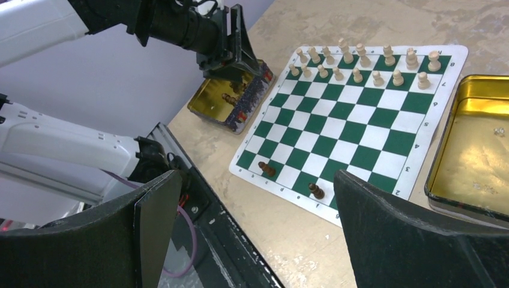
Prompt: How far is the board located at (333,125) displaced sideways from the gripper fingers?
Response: 13.3 cm right.

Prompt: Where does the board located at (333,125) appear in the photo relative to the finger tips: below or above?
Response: Above.

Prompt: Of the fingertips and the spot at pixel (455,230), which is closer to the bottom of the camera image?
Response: The spot at pixel (455,230).

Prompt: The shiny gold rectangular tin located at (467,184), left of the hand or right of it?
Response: Right.

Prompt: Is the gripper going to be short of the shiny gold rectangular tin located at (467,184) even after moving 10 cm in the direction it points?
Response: No.

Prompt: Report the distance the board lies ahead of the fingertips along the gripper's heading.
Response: 23.8 cm.

